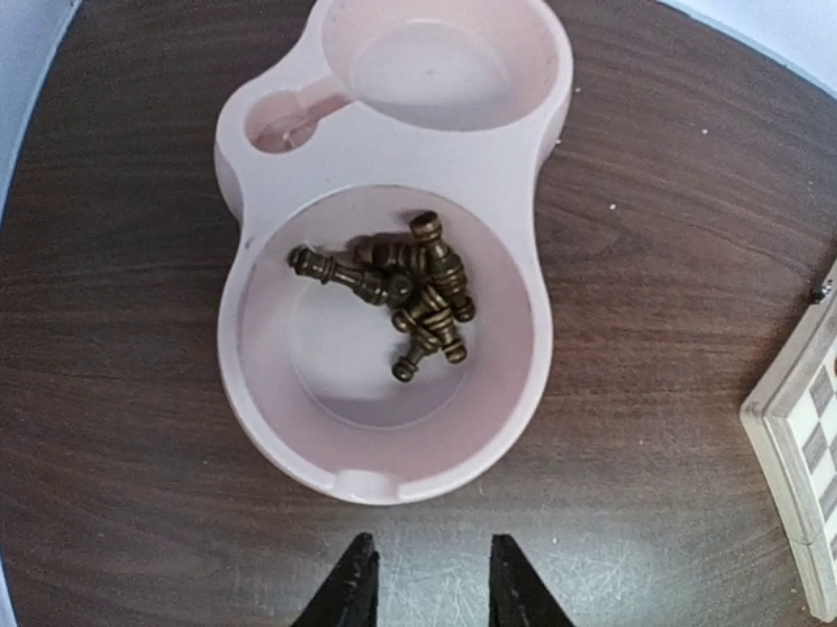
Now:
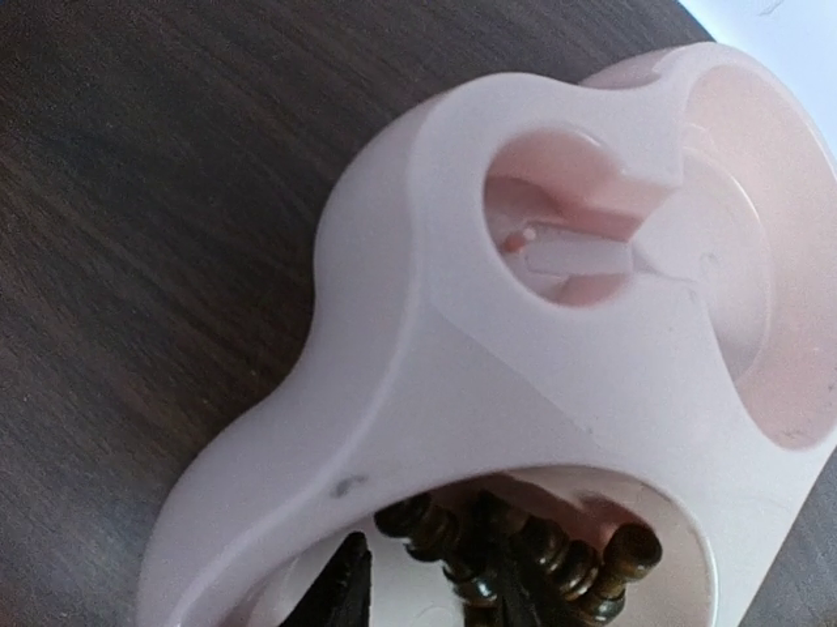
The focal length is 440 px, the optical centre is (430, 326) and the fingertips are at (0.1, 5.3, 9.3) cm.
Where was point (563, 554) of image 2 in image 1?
[401, 252]
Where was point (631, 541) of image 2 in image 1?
[417, 221]
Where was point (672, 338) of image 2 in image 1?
[351, 127]
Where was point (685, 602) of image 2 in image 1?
[480, 235]
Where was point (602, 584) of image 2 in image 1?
[430, 253]
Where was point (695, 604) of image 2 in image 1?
[484, 232]
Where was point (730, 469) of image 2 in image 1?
[431, 156]
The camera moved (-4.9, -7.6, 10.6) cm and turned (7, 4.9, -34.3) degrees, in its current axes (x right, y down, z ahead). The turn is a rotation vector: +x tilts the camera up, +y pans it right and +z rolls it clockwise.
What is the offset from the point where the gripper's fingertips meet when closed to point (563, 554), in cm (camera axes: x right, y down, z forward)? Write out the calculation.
Match in image 1: (401, 252)
Lens distortion: too large to triangulate
Depth ≈ 9.7 cm
Right of the camera ≈ 3.3 cm
Down from the camera ≈ 5.7 cm
Offset = (right, down, depth) − fingertips = (3.3, 5.7, 9.7) − (0.1, 5.3, 9.3) = (3.2, 0.4, 0.4) cm
Between the fingers? maybe
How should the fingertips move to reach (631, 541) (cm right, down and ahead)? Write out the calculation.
Match in image 1: (417, 221)
Lens distortion: too large to triangulate
Depth ≈ 8.9 cm
Right of the camera ≈ 4.8 cm
Down from the camera ≈ 5.2 cm
Offset = (right, down, depth) − fingertips = (4.8, 5.2, 8.9) − (0.1, 5.3, 9.3) = (4.7, -0.1, -0.4) cm
Between the fingers? maybe
